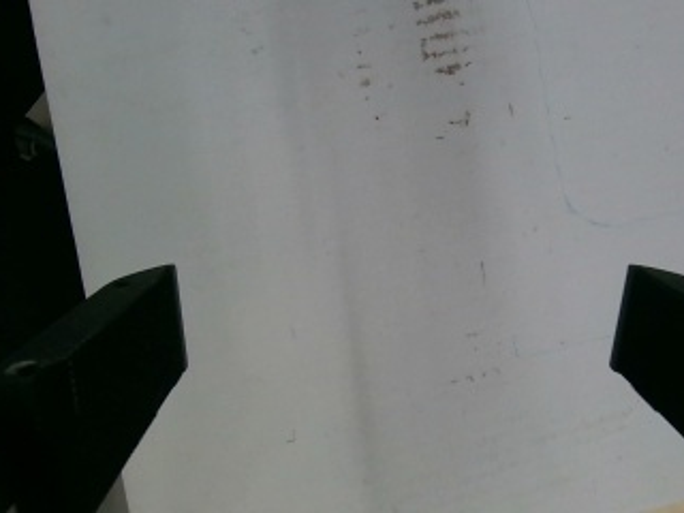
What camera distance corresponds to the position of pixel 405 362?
0.29 meters

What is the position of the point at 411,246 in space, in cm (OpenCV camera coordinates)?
(4.4, -0.6, 29.1)

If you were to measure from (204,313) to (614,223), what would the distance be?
10.70 inches

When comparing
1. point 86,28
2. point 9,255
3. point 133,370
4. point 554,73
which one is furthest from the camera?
point 9,255

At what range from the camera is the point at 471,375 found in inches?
11.65

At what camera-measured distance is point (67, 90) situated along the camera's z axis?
271 mm

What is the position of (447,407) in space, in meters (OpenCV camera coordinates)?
(0.068, 0.096, 0.295)

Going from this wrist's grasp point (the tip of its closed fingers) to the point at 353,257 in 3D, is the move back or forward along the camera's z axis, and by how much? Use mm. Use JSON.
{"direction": "forward", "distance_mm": 176}

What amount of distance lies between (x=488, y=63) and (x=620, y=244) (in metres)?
0.15

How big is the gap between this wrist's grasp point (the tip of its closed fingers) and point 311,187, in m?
0.18

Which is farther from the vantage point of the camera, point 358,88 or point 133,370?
point 358,88

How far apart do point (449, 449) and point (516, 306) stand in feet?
0.33

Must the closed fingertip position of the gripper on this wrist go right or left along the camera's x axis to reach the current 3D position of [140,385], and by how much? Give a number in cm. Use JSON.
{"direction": "left", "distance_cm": 4.6}

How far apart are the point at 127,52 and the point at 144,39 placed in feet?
0.04

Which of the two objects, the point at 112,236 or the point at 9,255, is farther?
the point at 9,255

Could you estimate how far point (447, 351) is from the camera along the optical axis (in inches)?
11.58

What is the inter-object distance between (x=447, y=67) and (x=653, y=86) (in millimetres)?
144

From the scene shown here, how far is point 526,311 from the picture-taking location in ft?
0.98

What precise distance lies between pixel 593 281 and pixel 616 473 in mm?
132

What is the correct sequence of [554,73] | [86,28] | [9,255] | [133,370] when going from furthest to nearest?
1. [9,255]
2. [554,73]
3. [86,28]
4. [133,370]

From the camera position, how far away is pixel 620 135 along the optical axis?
0.995 ft

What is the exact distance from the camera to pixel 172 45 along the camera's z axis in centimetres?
27.6

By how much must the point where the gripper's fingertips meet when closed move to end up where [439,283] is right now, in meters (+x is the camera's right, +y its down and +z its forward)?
(0.050, 0.009, 0.181)

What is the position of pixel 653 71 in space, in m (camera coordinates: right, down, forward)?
(0.210, -0.125, 0.305)

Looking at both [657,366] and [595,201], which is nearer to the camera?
[657,366]

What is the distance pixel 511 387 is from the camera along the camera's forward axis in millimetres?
298

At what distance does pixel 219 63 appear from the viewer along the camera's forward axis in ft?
0.92
